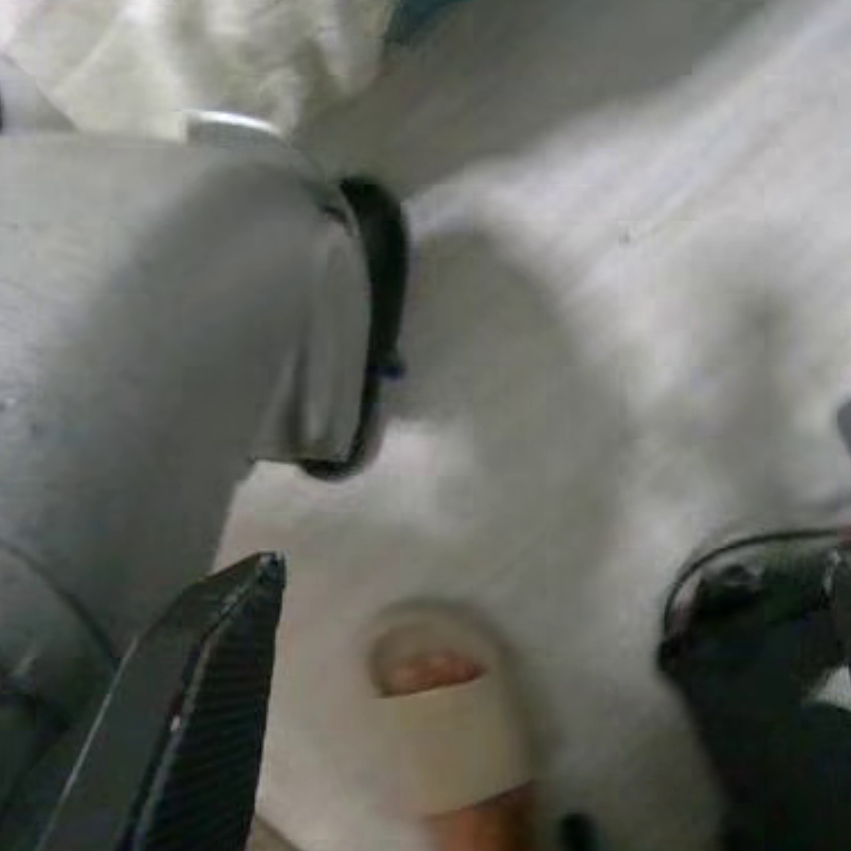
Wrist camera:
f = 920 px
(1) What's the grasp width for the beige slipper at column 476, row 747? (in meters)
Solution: 0.095
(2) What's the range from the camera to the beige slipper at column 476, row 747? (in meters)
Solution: 0.636
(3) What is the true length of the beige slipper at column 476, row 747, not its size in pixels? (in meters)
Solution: 0.142
